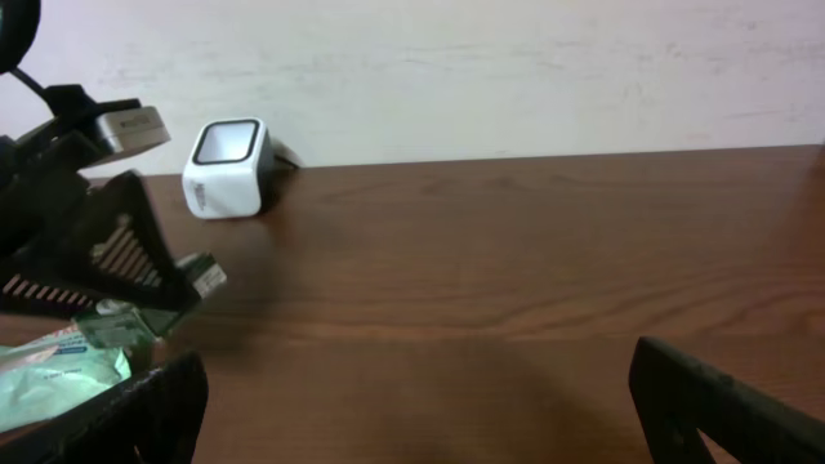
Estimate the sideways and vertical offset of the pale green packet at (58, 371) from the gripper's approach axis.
left: 23.1 cm, down: 12.7 cm
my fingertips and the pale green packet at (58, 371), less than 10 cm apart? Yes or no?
no
